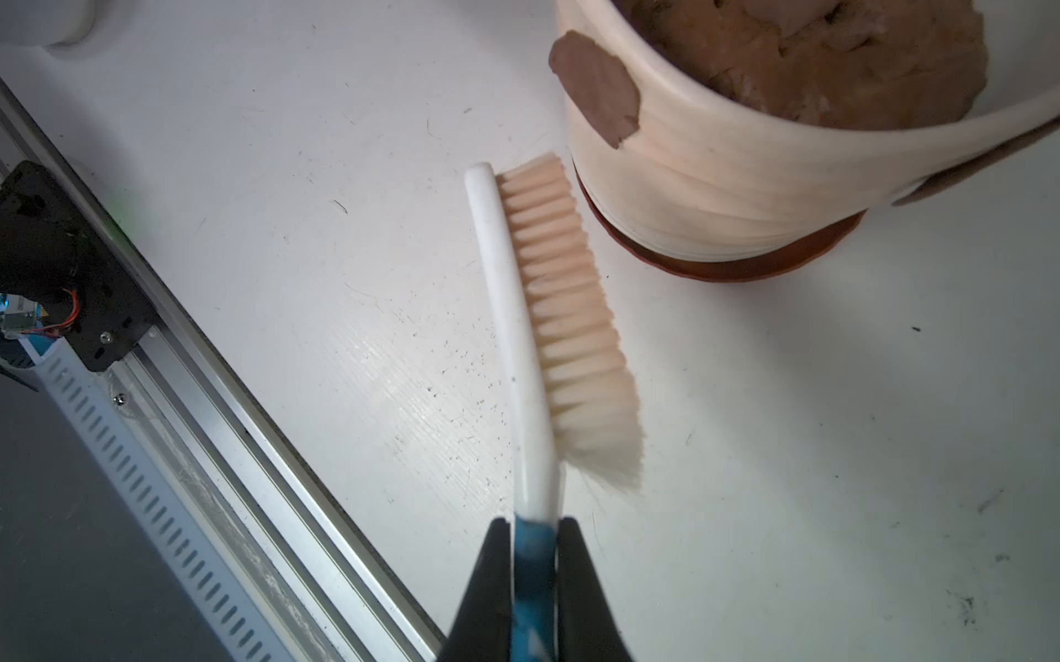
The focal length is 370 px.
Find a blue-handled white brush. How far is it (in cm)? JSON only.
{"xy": [572, 389], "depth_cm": 8.6}
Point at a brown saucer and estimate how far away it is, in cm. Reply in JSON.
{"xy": [789, 263], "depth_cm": 24.3}
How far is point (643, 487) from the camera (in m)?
0.27
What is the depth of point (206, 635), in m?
0.30
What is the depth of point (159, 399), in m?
0.32
